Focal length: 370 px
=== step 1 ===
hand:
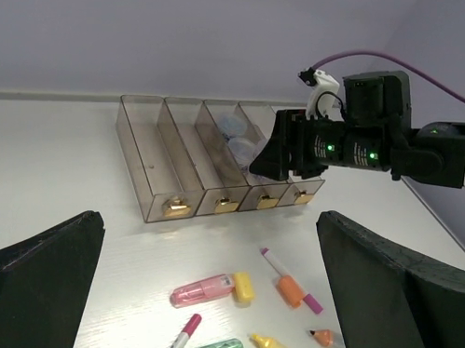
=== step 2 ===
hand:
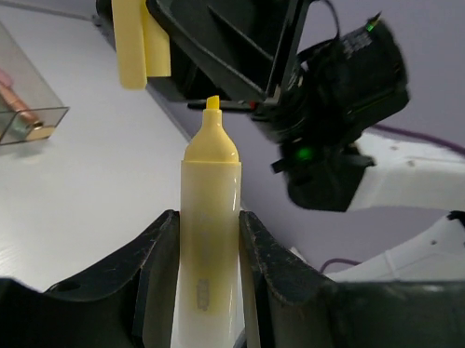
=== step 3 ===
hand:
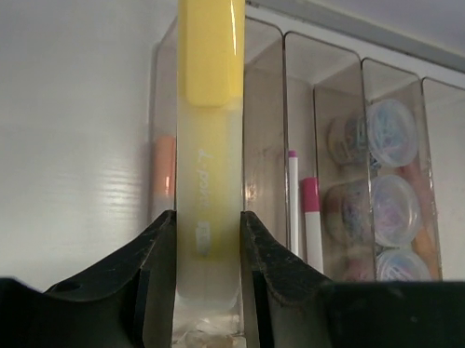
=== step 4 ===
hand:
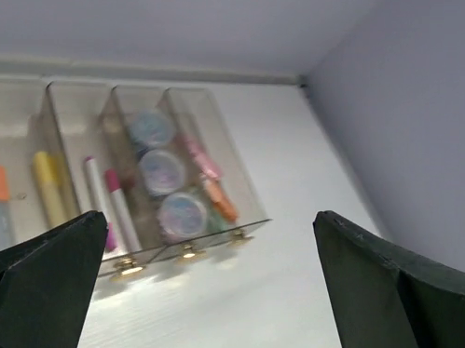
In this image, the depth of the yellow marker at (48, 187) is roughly 0.409 metres.
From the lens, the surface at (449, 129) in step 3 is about 0.387 metres away.
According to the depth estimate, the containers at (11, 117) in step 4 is 0.425 metres from the camera.
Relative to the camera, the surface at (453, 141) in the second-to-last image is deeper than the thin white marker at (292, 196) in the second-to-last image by 0.074 metres.
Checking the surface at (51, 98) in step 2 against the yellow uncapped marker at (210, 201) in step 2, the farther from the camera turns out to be the surface at (51, 98) in step 2.
